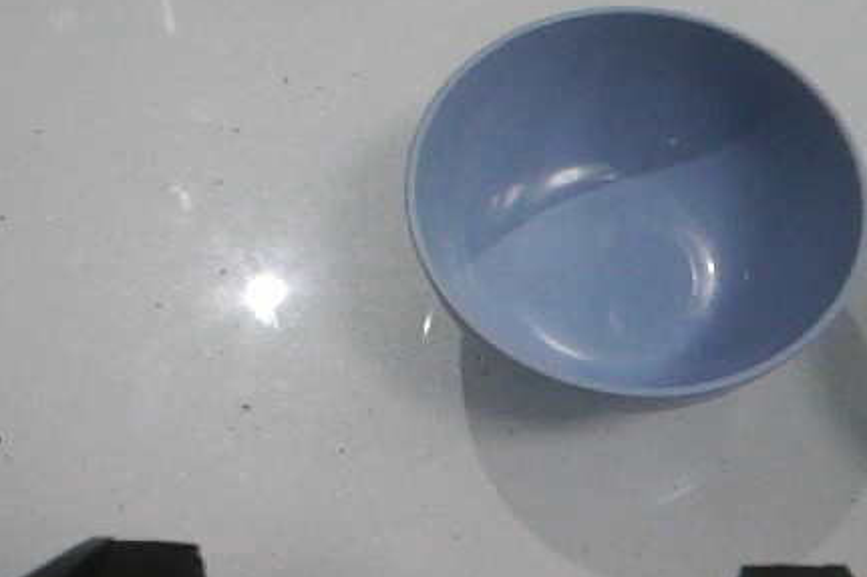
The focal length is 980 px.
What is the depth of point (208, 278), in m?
0.337
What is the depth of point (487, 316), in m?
0.326
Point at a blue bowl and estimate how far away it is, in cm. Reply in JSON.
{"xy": [638, 194], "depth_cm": 34.4}
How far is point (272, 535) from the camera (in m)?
0.302
